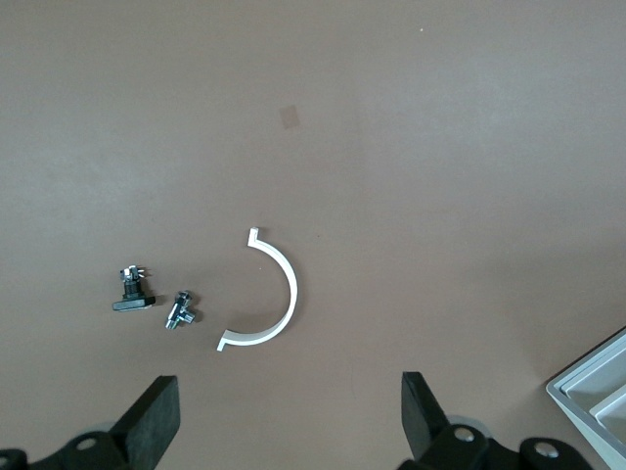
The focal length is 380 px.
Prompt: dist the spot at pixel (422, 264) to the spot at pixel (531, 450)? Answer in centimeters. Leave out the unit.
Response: 47.9

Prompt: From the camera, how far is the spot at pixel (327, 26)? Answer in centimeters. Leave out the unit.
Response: 52.0

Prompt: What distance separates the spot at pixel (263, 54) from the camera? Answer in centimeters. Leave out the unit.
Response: 52.7

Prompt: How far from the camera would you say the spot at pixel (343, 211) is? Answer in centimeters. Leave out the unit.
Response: 55.6

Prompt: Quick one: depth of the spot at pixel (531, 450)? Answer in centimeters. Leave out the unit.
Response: 9.6

